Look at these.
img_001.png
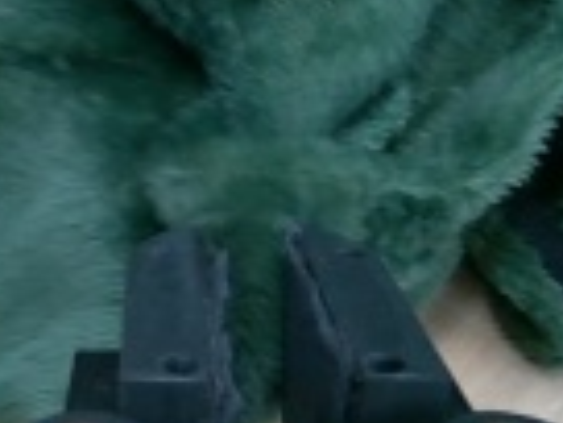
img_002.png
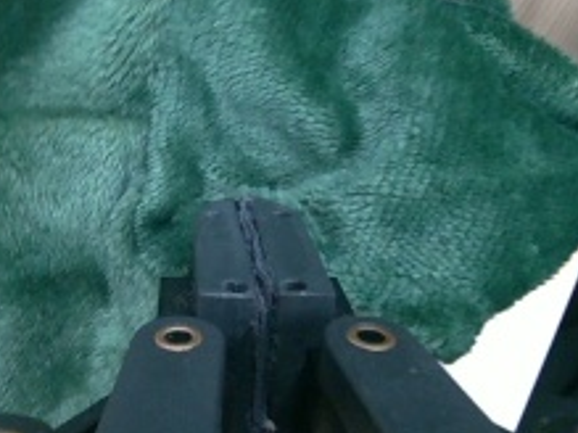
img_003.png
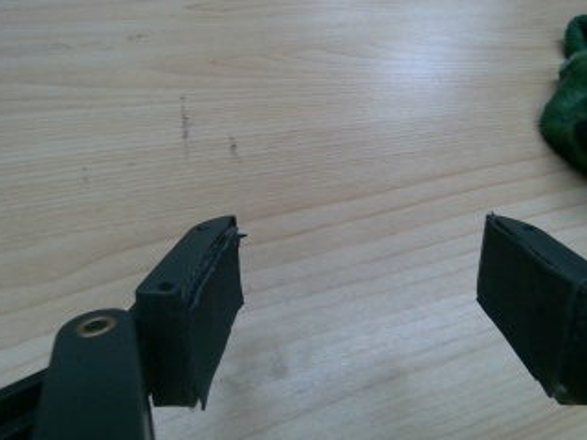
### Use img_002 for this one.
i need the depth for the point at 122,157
4.2 inches

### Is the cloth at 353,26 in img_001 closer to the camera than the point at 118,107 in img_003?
yep

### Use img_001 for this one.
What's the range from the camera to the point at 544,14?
5.7 inches

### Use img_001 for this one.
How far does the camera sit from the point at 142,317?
3.3 inches

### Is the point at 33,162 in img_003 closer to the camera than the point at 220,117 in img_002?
nope

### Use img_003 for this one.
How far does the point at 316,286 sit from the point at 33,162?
5.2 inches

